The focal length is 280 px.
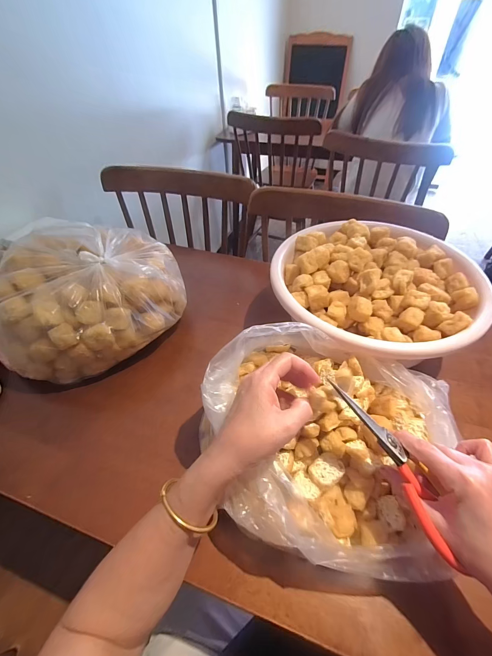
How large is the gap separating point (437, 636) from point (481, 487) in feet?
0.570

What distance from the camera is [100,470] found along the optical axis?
38.3cm

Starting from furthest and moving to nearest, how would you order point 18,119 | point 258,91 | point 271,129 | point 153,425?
point 258,91 > point 271,129 > point 18,119 > point 153,425

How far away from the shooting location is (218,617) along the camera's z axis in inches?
16.64

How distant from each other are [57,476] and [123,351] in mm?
184

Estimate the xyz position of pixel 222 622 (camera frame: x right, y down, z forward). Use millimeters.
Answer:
(-35, 456, 420)

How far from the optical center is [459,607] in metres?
0.261

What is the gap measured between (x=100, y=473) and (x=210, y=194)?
72.0 centimetres

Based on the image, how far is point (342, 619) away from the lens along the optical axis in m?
0.262

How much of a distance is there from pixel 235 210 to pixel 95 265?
0.483 metres

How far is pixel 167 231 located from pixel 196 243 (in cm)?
9.3

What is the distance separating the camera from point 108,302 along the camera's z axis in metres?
0.424

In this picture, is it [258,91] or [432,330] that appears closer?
[432,330]

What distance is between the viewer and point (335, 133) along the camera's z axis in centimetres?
110.3

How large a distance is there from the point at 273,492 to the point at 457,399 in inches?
13.79

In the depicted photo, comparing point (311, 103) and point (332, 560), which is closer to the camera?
point (332, 560)

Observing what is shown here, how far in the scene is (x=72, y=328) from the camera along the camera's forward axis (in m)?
0.412

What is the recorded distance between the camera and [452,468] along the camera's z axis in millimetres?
230

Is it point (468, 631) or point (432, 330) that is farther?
point (432, 330)

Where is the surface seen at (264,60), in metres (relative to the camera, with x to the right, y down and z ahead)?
(0.123, -1.677, 1.861)

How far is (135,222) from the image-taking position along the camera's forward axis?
0.904 meters

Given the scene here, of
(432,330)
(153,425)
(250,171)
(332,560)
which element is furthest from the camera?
(250,171)

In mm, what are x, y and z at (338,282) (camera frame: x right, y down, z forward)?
(157, -74, 470)
